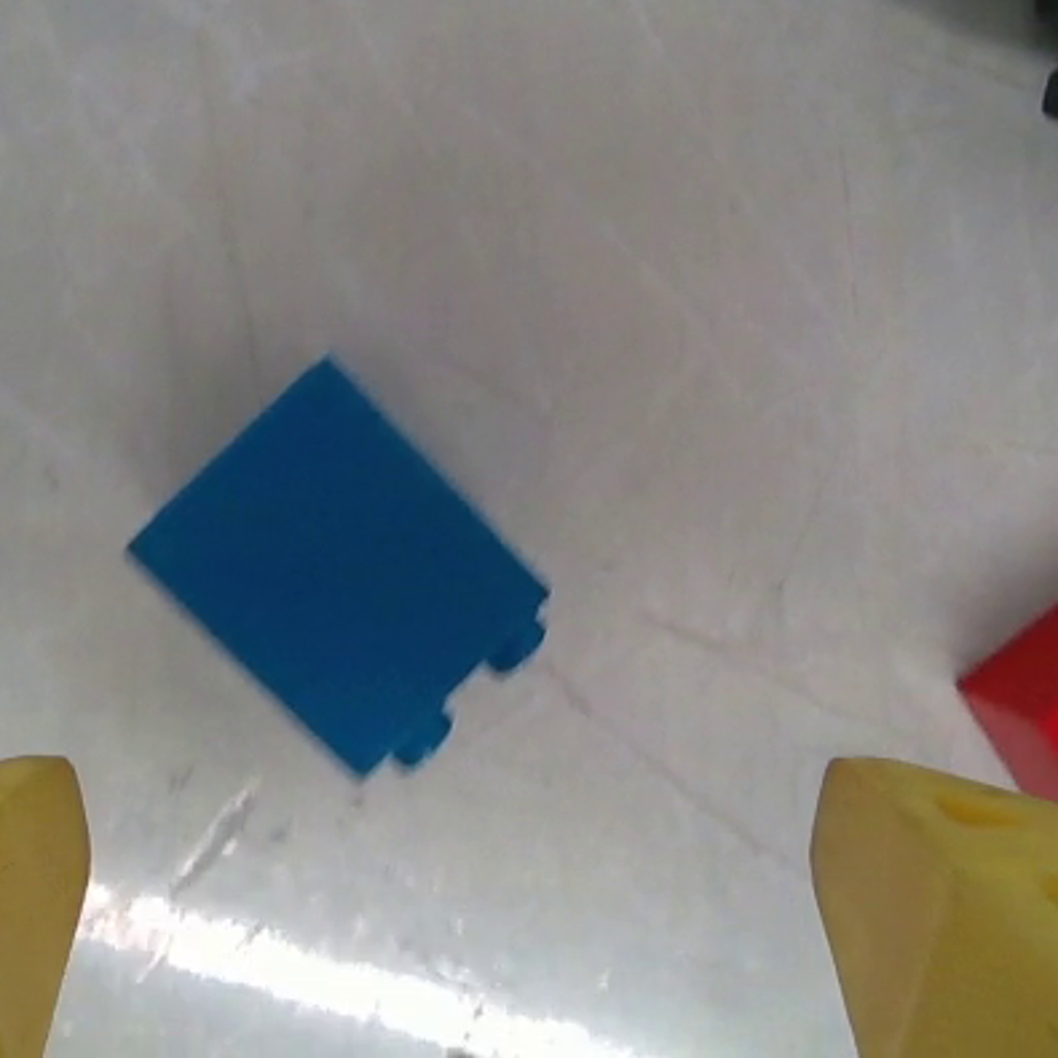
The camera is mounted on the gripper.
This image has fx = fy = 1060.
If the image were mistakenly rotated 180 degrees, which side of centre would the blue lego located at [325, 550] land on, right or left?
right
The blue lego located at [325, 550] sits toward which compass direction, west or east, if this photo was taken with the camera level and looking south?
east
